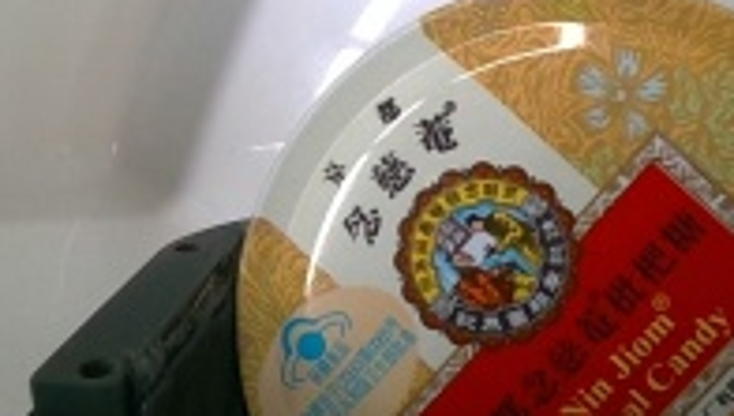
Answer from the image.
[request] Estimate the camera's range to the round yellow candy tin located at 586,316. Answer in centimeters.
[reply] I'd say 6.9 cm.
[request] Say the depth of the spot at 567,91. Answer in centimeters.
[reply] That's 6.8 cm.
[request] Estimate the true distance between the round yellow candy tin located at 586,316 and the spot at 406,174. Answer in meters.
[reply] It comes to 0.020 m.
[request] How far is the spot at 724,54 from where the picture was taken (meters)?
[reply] Around 0.066 m.
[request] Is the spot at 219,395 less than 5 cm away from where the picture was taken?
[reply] no
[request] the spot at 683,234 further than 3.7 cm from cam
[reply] yes
